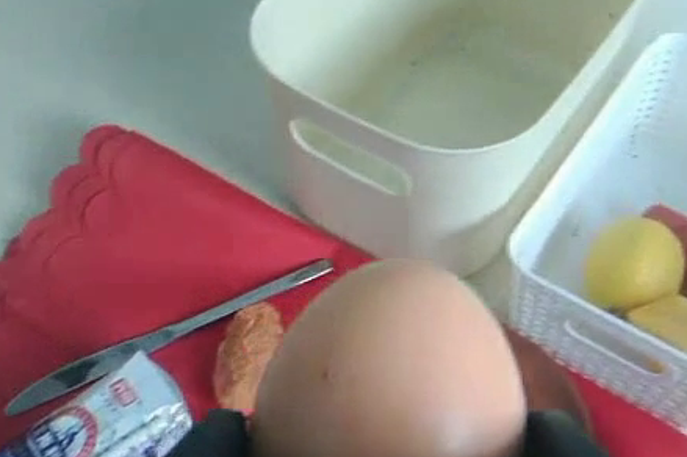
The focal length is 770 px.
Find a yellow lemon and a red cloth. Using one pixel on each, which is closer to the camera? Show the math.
Yellow lemon: at (636, 266), depth ≈ 44.3 cm
Red cloth: at (144, 237), depth ≈ 51.2 cm
Comparison: 44.3 < 51.2
Closer to the camera: yellow lemon
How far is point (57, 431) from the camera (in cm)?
39.7
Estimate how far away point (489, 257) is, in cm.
48.6
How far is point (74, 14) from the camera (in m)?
0.65
